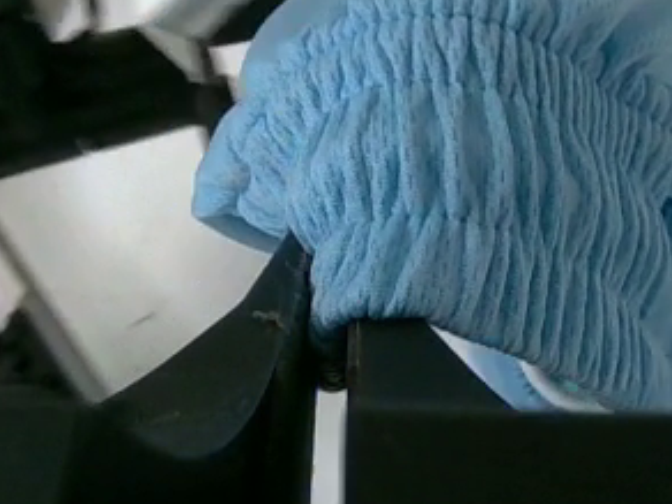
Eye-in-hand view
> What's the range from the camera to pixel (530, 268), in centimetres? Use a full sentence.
In camera coordinates, pixel (530, 268) has a depth of 11.7 centimetres.
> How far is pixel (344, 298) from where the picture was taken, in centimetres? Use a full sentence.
The depth of pixel (344, 298) is 10.9 centimetres.
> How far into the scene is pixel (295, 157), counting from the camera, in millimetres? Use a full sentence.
Measured from the camera, pixel (295, 157) is 133 millimetres away.
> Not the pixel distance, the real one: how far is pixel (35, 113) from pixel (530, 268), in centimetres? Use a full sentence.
A straight line from pixel (35, 113) to pixel (530, 268) would be 34.8 centimetres long.
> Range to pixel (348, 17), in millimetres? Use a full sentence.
The distance between the lens and pixel (348, 17) is 138 millimetres.
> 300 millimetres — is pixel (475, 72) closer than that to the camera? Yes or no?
Yes
